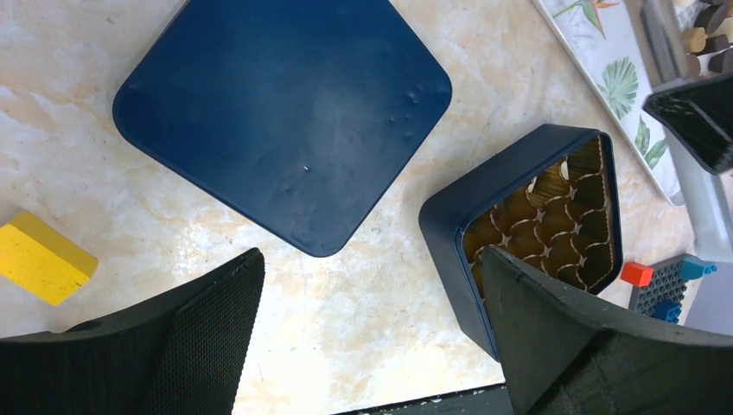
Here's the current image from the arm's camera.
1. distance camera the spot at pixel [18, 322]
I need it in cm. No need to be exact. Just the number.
23
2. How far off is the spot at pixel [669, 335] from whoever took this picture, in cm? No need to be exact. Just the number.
6
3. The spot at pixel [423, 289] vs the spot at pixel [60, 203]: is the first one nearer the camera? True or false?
False.
